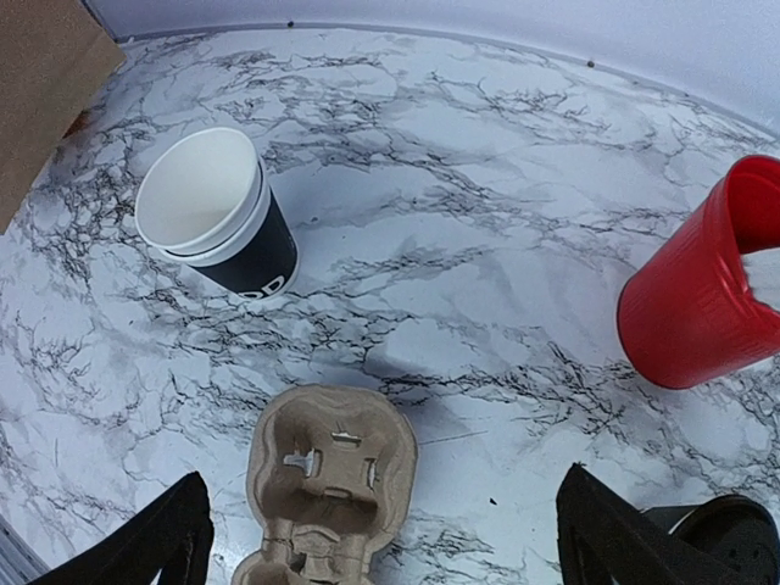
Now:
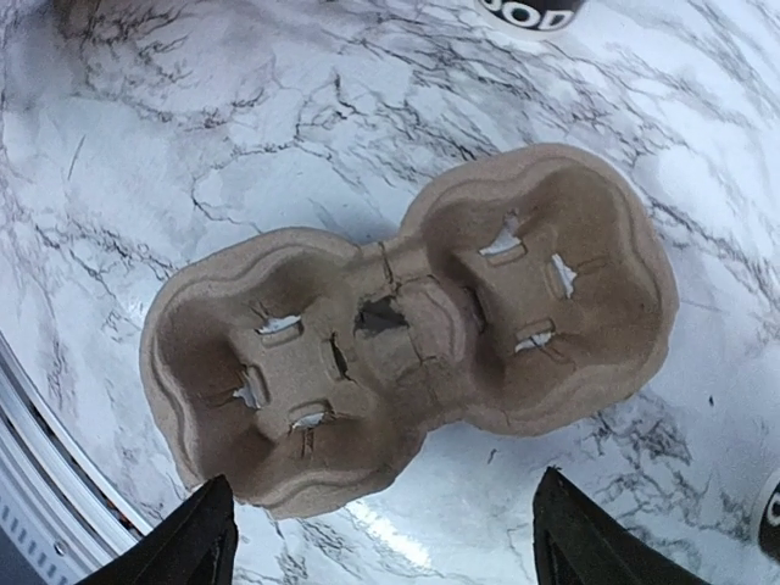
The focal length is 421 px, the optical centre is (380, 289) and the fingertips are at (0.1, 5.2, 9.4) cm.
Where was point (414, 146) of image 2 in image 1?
[222, 410]
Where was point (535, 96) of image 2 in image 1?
[284, 343]
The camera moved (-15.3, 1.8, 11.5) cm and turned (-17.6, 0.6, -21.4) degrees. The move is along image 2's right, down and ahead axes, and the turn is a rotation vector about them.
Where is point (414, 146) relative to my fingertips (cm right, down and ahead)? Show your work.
Same point in image 1: (222, 410)
Lens distortion: too large to triangulate
Depth by eye ≈ 19.7 cm
Right of the camera ≈ 1.7 cm
Down from the camera ≈ -6.9 cm
Offset = (right, down, depth) − fingertips = (1.7, -6.9, 19.7) − (0.1, 5.2, 9.4) = (1.6, -12.1, 10.3) cm
Between the fingers? no
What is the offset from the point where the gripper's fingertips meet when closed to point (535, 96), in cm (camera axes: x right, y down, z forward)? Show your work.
Same point in image 1: (284, 343)
Lens distortion: too large to triangulate
Depth by eye ≈ 19.9 cm
Right of the camera ≈ 8.3 cm
Down from the camera ≈ -10.3 cm
Offset = (right, down, depth) − fingertips = (8.3, -10.3, 19.9) − (0.1, 5.2, 9.4) = (8.2, -15.5, 10.5) cm
Between the fingers? no
